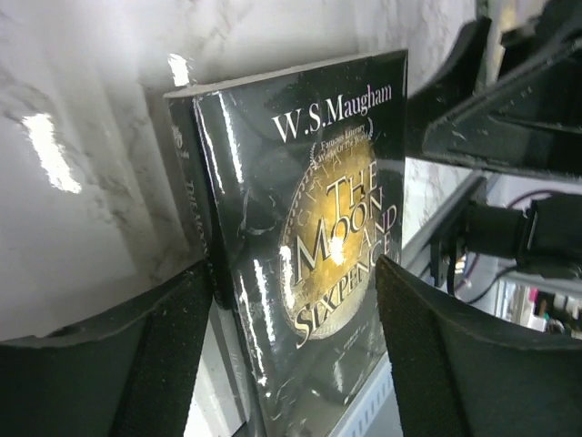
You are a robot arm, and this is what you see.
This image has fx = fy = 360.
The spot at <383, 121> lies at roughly 18.9 centimetres from the camera.
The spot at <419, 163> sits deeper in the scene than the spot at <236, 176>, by 20.4 centimetres.
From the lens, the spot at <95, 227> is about 11.3 centimetres away.
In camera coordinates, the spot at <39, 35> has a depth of 9.5 centimetres.
